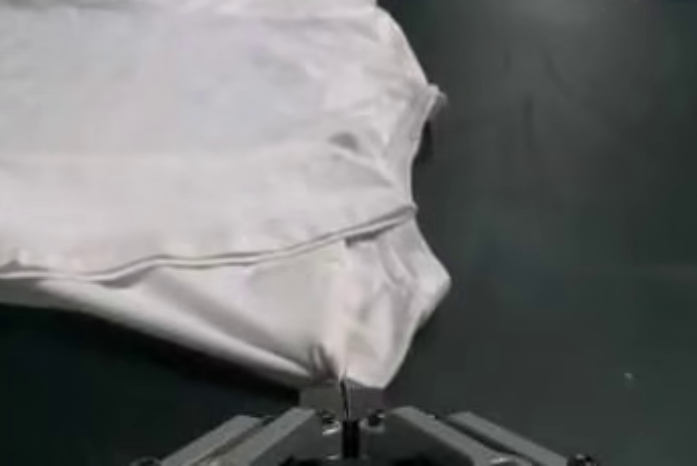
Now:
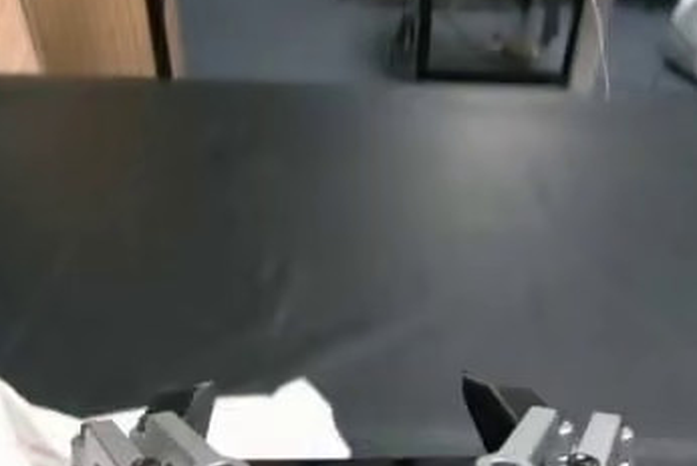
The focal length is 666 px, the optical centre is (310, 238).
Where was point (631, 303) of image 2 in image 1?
[604, 129]
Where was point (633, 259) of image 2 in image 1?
[612, 102]
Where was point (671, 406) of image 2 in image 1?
[621, 189]
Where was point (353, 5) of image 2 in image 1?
out of view
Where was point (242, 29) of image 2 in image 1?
out of view
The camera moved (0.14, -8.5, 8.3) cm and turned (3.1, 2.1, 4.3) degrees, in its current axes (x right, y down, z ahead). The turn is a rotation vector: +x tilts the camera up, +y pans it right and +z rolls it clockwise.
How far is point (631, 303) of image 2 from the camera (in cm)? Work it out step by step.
Match in image 1: (604, 129)
Lens distortion: small
Without the rotation = (604, 129) rotated by (-3.1, -2.1, -4.3) degrees = (566, 147)
Shift in y = 147 − 303 = -156 px
Pixels from centre = 147 − 238 = -91 px
Depth = (focal length × move down − pixels from centre × move ahead) ÷ shift = (666 × (-8.5) − (-91) × 8.3) ÷ (-156) = (-5661 − (-755.3)) ÷ (-156) = -4905.7 ÷ (-156) = 31.4 cm
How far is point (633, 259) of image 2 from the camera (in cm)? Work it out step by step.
Match in image 1: (612, 102)
Lens distortion: small
Without the rotation = (612, 102) rotated by (-3.1, -2.1, -4.3) degrees = (571, 120)
Shift in y = 120 − 259 = -139 px
Pixels from centre = 120 − 238 = -118 px
Depth = (focal length × move down − pixels from centre × move ahead) ÷ shift = (666 × (-8.5) − (-118) × 8.3) ÷ (-139) = (-5661 − (-979.4)) ÷ (-139) = -4681.6 ÷ (-139) = 33.7 cm
